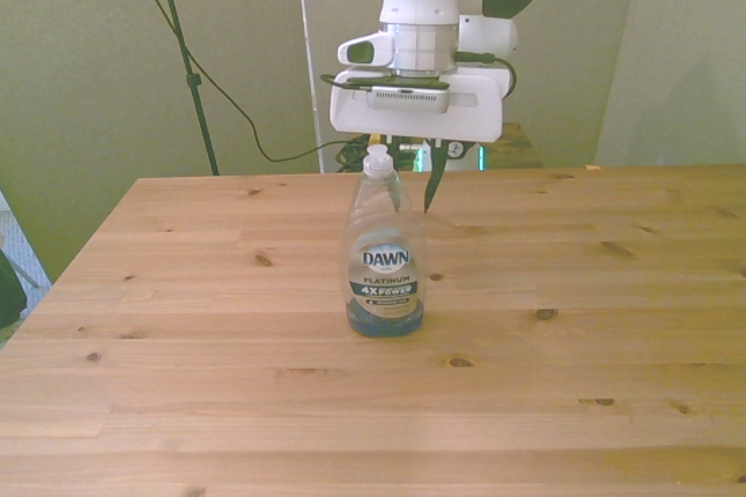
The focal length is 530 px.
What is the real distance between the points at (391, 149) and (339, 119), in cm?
7.0
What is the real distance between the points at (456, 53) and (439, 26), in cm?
4.3
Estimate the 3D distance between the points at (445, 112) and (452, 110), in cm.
0.8
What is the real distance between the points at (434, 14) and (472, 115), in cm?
11.7
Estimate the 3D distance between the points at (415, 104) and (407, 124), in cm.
2.5
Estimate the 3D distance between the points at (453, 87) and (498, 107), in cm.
5.4
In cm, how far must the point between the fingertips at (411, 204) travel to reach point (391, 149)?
7.8
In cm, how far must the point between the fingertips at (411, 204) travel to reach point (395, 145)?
8.2
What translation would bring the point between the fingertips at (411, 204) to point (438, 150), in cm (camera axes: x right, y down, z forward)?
2.8, -6.3, -4.6
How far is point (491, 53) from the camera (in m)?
0.574
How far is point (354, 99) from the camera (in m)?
0.616
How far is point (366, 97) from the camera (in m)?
0.612
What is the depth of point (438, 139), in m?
0.617
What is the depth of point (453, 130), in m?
0.602
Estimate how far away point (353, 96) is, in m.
0.615
